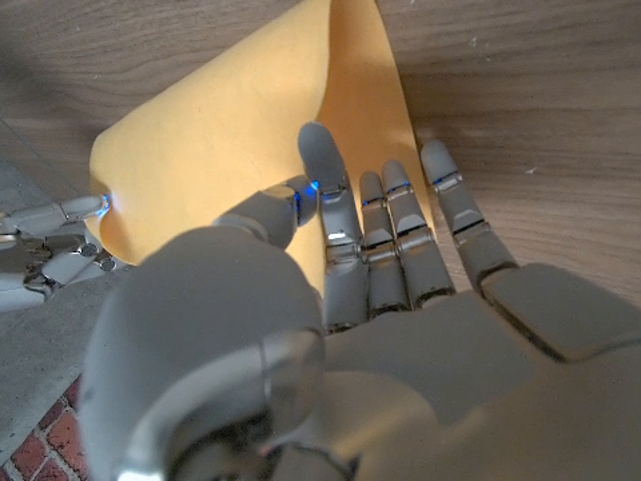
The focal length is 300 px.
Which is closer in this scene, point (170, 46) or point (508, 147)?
point (508, 147)

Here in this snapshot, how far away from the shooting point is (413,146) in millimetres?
177

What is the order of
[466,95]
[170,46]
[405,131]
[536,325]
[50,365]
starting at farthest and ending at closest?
[50,365]
[170,46]
[405,131]
[466,95]
[536,325]

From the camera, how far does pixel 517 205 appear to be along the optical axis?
17.9 centimetres

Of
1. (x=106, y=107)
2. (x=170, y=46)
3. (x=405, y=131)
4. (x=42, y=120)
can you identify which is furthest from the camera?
(x=42, y=120)

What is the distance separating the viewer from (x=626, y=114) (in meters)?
0.122

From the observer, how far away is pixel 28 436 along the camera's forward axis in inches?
31.97

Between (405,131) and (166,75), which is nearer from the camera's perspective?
(405,131)

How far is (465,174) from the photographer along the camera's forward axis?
184 mm

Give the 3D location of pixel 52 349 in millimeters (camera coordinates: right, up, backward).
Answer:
(-701, -267, -855)

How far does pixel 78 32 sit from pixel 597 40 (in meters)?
0.379

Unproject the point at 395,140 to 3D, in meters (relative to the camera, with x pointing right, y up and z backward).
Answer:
(0.046, 0.054, -0.175)

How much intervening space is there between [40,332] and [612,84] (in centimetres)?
114.4

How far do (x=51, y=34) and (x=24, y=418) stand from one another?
0.922 m

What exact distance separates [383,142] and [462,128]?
0.046 meters

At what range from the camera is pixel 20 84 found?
42.6 cm

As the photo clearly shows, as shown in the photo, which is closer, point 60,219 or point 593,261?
point 593,261

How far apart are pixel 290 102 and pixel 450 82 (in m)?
0.085

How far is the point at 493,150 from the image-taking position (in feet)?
0.538

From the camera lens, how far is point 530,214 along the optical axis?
17.9cm

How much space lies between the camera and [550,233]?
17.9 cm

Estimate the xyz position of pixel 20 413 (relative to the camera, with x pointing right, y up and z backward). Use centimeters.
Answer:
(-74.3, -40.0, -81.4)

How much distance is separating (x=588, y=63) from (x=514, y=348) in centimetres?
13.3
